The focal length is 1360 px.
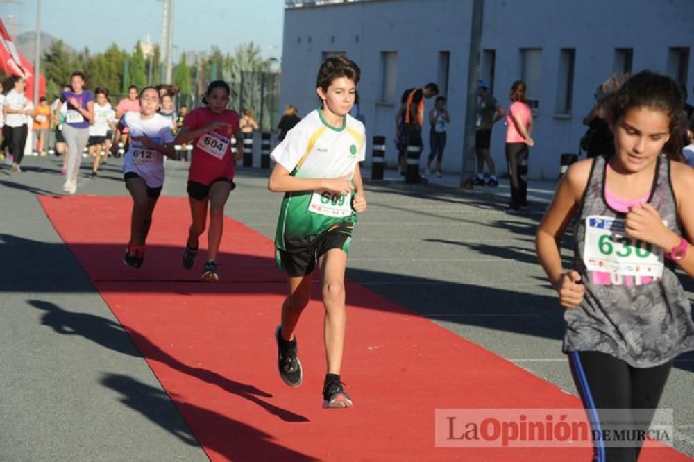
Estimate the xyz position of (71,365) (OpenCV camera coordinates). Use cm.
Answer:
(-173, 85, 852)

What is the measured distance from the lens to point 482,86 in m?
27.4

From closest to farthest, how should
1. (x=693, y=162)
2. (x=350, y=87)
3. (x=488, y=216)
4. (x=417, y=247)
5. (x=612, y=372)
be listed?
(x=612, y=372)
(x=350, y=87)
(x=693, y=162)
(x=417, y=247)
(x=488, y=216)

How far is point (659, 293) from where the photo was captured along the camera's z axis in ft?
15.5

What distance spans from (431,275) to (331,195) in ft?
21.2

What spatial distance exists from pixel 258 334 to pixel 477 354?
1.66m

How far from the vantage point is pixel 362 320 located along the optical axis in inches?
420

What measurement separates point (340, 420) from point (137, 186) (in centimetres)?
631

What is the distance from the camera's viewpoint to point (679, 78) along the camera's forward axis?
30.8m

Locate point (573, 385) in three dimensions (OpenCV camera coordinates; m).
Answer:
(1.38, 0.94, 8.28)

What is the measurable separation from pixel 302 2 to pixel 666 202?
48181 mm

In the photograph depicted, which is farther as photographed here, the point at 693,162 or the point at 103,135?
the point at 103,135

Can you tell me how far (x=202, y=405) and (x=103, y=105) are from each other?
23.4 m

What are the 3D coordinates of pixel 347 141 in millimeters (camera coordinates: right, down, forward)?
(2, -487, 7402)

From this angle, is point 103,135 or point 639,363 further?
point 103,135

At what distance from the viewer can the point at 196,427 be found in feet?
22.9

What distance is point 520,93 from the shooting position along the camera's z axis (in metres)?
21.1

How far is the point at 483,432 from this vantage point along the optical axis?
714 centimetres

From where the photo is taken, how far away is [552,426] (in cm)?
728

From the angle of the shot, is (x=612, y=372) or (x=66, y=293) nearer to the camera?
(x=612, y=372)

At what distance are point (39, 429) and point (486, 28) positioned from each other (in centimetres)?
3229

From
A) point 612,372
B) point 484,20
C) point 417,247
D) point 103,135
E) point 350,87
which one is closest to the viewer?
point 612,372

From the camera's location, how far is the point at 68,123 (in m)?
22.0
